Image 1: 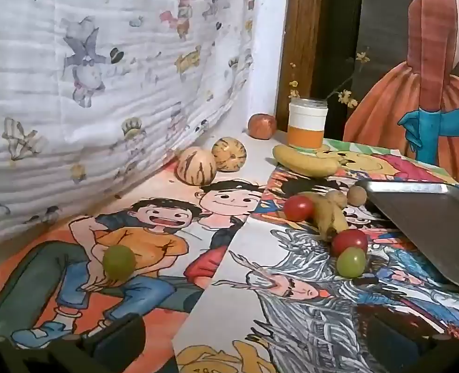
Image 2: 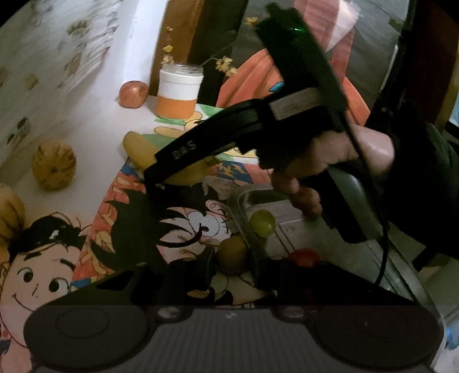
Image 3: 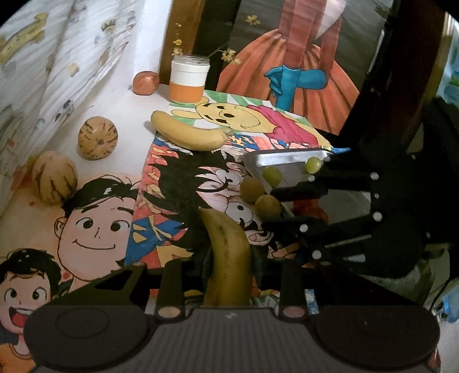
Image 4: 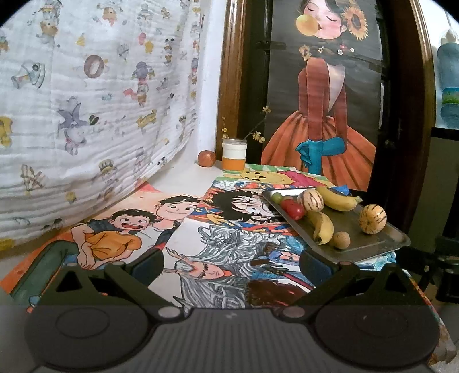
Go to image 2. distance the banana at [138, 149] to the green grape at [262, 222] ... 15.9 centimeters.
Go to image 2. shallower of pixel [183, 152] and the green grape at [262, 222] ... Pixel [183, 152].
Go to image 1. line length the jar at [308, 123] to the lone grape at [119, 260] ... 55.5 centimeters.
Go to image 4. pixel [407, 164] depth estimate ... 75.6 centimeters.
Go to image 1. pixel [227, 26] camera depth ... 54.2 centimeters.
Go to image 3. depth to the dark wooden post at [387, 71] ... 64.9 centimeters.
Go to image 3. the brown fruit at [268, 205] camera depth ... 20.7 centimeters.
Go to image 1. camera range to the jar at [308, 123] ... 70.2 centimeters.
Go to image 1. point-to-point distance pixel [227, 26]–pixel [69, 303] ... 49.3 centimeters.
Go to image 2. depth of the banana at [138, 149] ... 22.3 centimeters.
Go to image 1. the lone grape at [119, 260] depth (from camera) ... 23.7 centimeters.
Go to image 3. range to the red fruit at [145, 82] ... 39.6 centimeters.
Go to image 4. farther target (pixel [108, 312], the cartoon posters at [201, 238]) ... The cartoon posters at [201, 238].
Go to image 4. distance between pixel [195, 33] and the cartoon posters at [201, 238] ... 59.6 centimeters.
